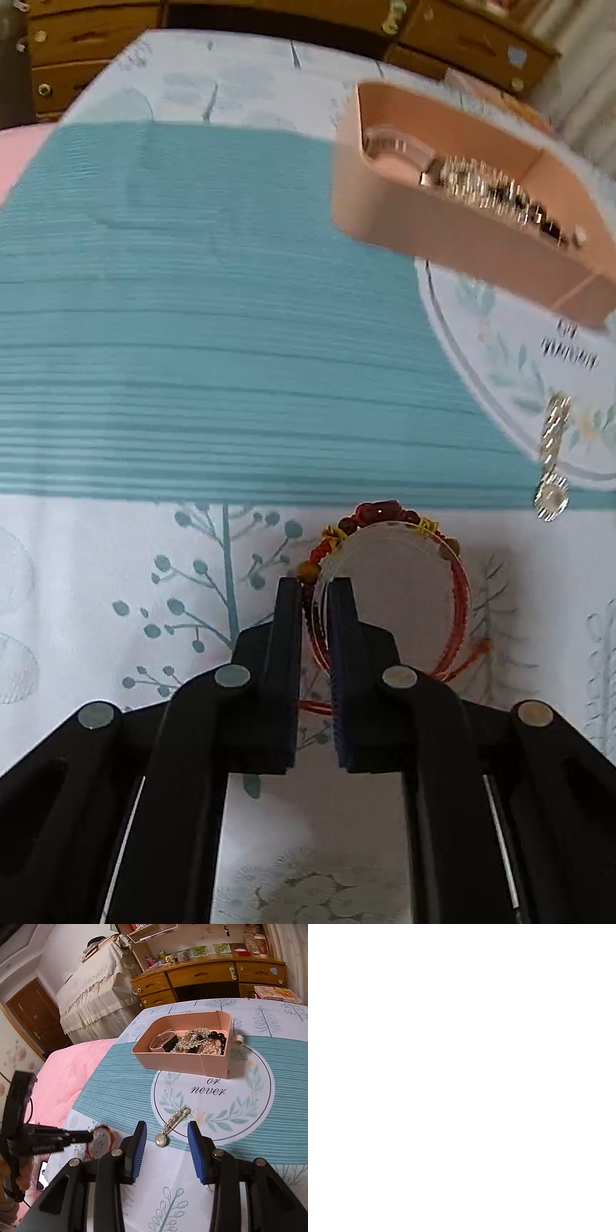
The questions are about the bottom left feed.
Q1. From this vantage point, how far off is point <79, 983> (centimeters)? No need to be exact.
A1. 130 cm.

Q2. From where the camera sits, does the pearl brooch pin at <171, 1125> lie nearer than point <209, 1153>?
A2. No.

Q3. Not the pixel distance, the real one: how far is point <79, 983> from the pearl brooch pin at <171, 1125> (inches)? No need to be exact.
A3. 75 in.

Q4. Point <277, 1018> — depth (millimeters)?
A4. 225 mm.

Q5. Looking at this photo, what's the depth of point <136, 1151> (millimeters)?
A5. 80 mm.

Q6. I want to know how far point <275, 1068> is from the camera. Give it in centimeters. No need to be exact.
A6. 17 cm.

